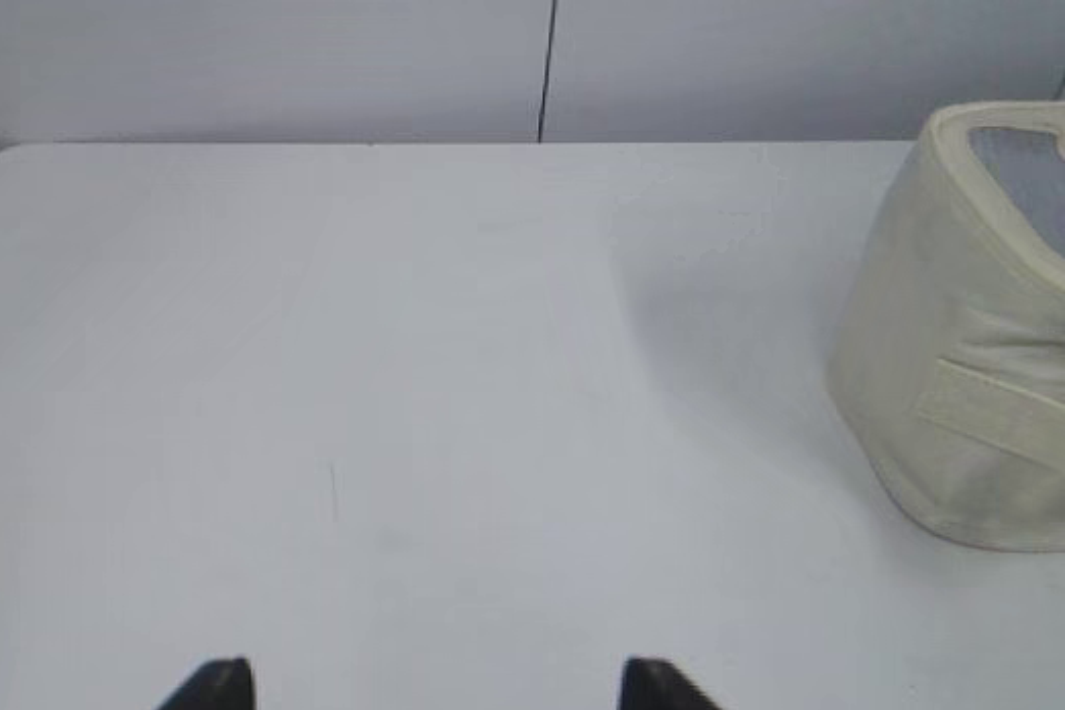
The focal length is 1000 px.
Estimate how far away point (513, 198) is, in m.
0.635
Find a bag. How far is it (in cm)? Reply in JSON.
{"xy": [961, 347], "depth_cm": 39.6}
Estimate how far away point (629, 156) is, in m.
0.672
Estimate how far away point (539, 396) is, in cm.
50.7
